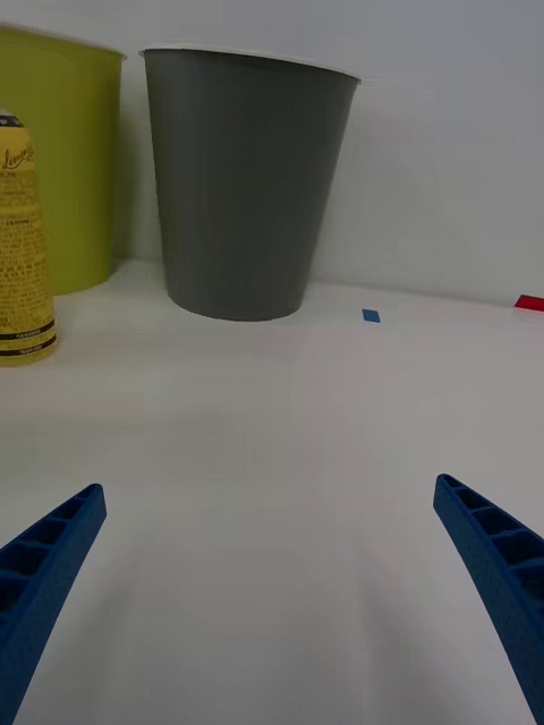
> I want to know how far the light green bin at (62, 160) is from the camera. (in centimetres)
40.7
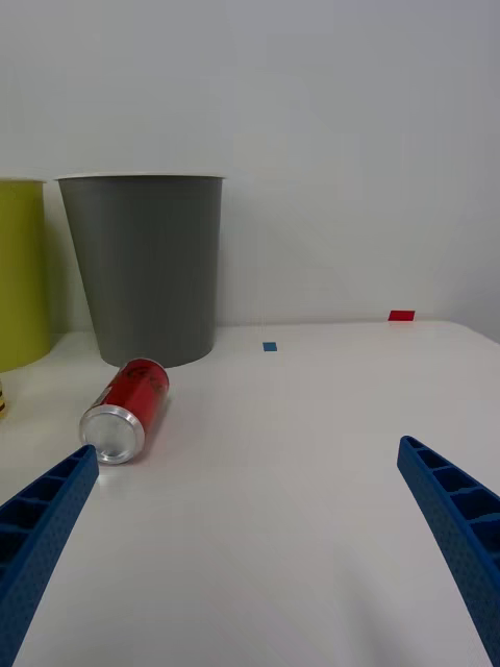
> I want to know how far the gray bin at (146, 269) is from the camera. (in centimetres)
46.6
